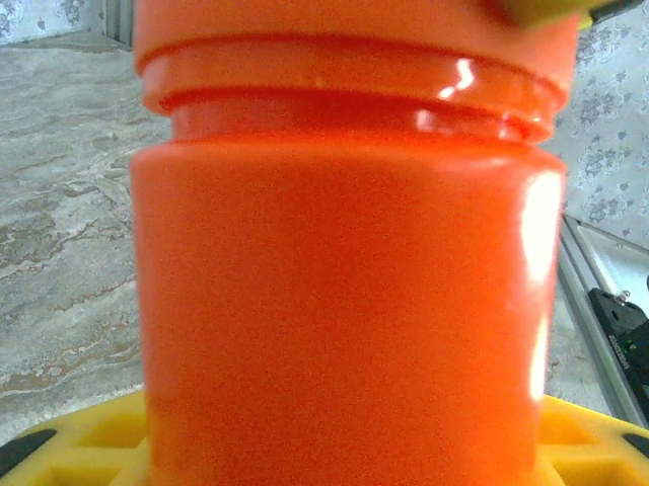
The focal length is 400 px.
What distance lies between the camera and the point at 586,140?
0.597 m

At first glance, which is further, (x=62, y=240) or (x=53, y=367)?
(x=62, y=240)

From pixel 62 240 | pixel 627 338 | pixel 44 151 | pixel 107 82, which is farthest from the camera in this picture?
pixel 107 82

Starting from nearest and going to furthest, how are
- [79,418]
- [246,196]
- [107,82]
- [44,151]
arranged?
1. [246,196]
2. [79,418]
3. [44,151]
4. [107,82]

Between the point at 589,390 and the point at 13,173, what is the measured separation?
1.709ft

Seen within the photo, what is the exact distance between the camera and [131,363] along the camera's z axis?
0.231 m

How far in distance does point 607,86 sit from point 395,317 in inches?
26.66

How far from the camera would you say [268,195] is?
4.3cm

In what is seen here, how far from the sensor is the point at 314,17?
4.2cm

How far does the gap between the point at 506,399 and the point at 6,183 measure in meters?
0.374

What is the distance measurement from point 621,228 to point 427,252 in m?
0.780

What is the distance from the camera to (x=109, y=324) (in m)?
0.245

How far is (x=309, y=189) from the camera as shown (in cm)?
4.3

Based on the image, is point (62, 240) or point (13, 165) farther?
point (13, 165)

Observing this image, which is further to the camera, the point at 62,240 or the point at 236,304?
the point at 62,240

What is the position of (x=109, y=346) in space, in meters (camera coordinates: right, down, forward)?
(-0.131, 0.061, 0.234)

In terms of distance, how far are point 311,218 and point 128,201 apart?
1.102 feet

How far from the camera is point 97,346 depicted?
0.232 metres

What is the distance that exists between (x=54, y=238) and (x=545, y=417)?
1.034ft

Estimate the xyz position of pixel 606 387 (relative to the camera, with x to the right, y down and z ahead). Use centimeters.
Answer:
(25.8, 13.4, 36.6)

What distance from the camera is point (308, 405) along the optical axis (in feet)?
0.154

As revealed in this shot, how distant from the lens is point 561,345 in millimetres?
389

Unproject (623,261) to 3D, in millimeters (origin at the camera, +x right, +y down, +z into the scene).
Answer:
(446, 28, 597)
